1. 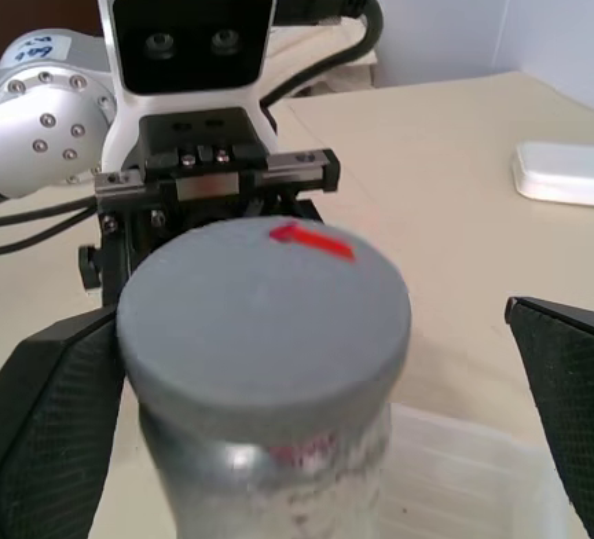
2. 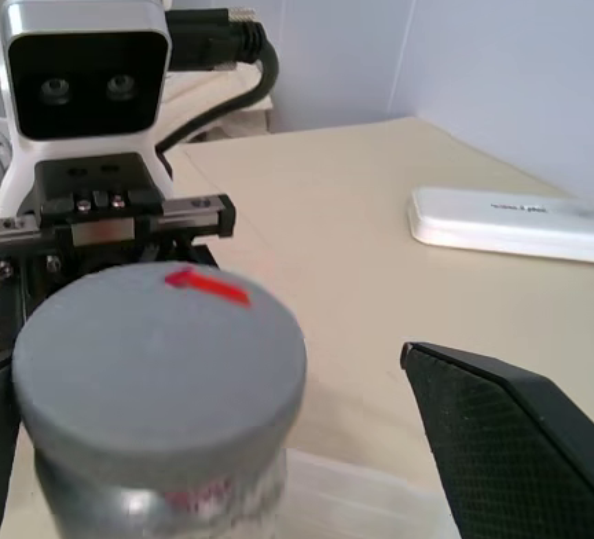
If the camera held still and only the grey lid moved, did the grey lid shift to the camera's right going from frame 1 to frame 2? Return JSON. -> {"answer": "no"}
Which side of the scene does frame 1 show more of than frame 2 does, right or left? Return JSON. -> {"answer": "left"}
